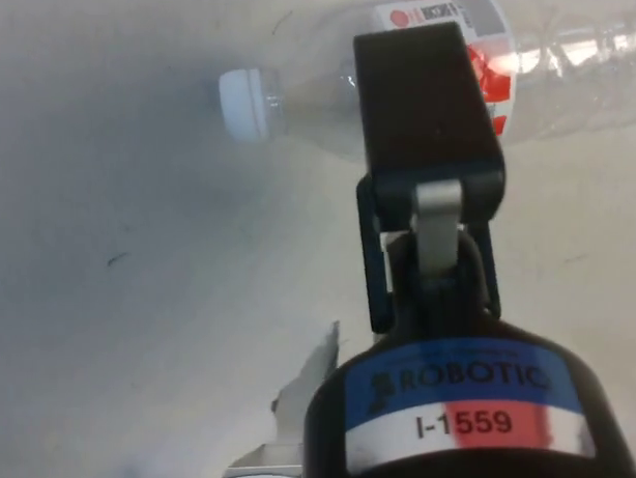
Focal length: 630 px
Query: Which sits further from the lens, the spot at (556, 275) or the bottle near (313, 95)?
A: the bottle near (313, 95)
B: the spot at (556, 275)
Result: B
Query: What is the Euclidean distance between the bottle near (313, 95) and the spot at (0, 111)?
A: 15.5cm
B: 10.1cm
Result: A
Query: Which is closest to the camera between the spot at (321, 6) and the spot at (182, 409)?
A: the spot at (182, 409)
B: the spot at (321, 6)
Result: B
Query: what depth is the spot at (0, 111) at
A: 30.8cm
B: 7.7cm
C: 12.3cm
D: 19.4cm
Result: A
